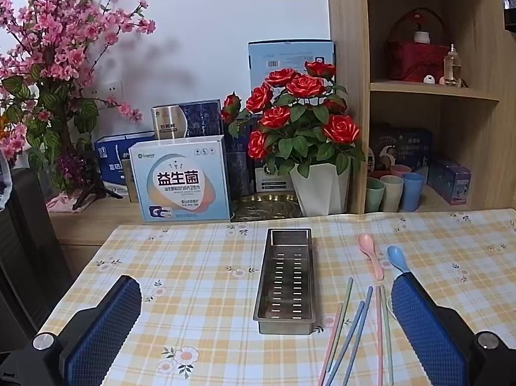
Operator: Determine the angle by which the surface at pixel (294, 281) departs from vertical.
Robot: 85 degrees.
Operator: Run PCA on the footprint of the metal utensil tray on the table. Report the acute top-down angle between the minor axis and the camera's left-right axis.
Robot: 8 degrees.
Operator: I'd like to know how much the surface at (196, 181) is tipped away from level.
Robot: 90 degrees.
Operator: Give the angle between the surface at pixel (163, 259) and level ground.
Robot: 0 degrees.
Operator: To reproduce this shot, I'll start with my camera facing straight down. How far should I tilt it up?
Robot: 67 degrees.
